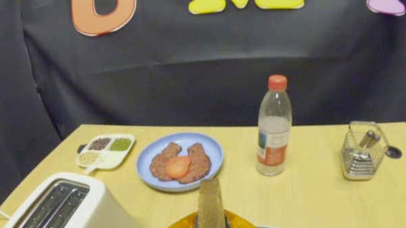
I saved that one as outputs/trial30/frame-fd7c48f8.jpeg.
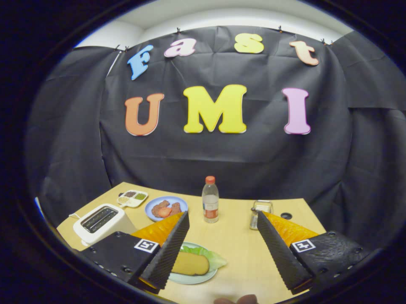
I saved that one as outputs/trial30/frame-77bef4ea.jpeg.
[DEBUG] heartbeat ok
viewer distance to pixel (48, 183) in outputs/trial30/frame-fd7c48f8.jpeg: 255 mm
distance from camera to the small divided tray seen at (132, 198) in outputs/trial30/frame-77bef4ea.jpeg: 671 mm
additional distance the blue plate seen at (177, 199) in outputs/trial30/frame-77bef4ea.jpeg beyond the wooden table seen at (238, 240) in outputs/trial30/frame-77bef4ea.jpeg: 291 mm
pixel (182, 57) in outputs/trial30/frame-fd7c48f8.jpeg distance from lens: 734 mm
